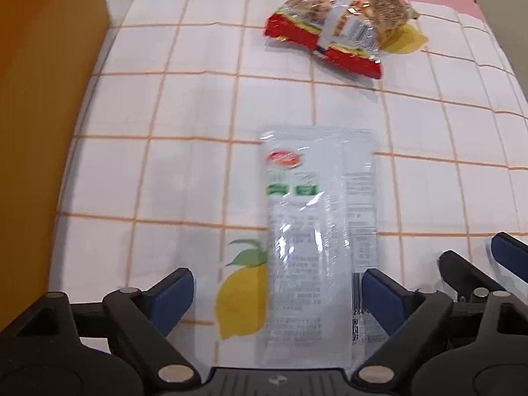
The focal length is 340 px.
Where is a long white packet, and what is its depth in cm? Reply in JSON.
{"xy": [307, 331], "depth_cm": 15.7}
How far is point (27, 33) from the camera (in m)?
0.114
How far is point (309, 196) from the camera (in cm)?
18.2
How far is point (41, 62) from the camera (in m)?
0.132
